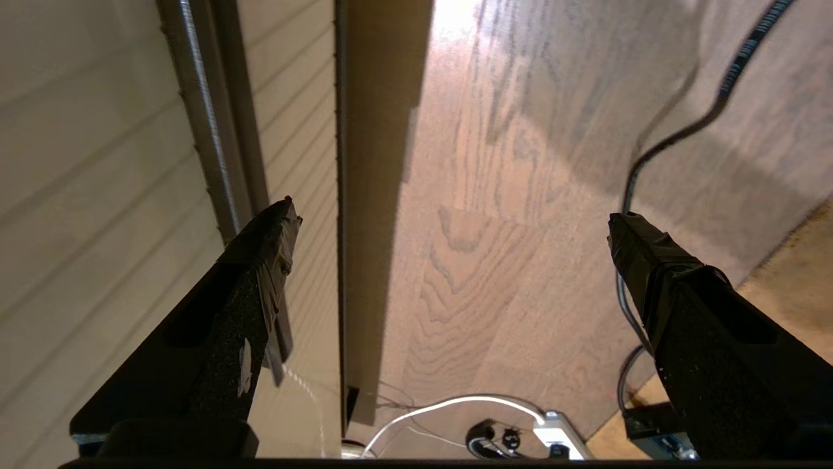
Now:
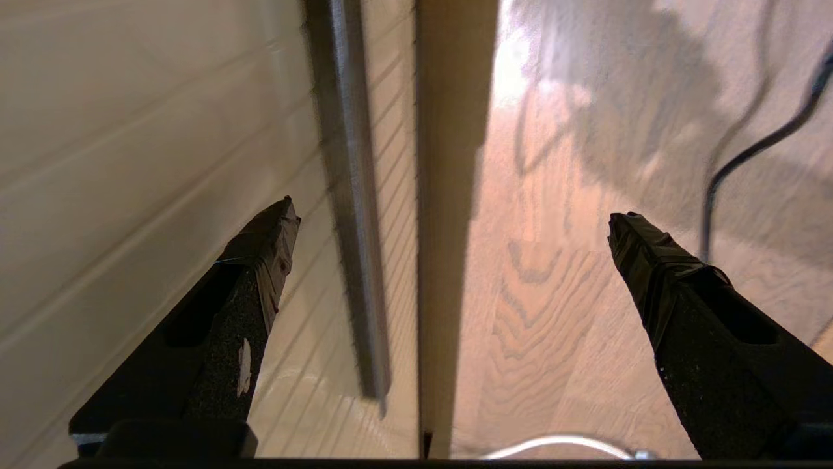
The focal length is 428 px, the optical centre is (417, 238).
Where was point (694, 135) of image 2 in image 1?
[624, 117]
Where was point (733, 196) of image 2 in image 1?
[653, 181]
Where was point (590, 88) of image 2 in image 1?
[529, 56]
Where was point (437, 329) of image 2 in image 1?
[366, 290]
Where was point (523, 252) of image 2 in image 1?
[453, 220]
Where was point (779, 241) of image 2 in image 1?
[689, 228]
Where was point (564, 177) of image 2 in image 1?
[497, 147]
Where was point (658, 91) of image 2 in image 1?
[594, 68]
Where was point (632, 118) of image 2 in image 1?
[567, 93]
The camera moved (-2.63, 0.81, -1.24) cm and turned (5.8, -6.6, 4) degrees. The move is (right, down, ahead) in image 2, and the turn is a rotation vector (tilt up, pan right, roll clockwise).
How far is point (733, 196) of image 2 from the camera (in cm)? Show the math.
In image 1: (653, 181)
Lens distortion: small
With the camera's turn undone = (653, 181) rotated by (-5.8, 6.6, -4) degrees = (715, 203)
Shift in x = 715 - 733 = -18 px
Pixels from centre = 715 - 417 = 298 px
Depth = (focal length * move right - pixels from centre * move ahead) / shift = (428 * (-2.63) - 298 * (-1.24)) / (-18) = (-1125.64 - (-369.52)) / (-18) = -756.12 / (-18) = 42.0 cm
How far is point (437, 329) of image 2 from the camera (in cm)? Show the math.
In image 1: (366, 290)
Lens distortion: small
With the camera's turn undone = (366, 290) rotated by (-5.8, 6.6, -4) degrees = (420, 336)
Shift in x = 420 - 437 = -17 px
Pixels from centre = 420 - 417 = 3 px
Depth = (focal length * move right - pixels from centre * move ahead) / shift = (428 * (-2.63) - 3 * (-1.24)) / (-17) = (-1125.64 - (-3.72)) / (-17) = -1121.92 / (-17) = 66.0 cm
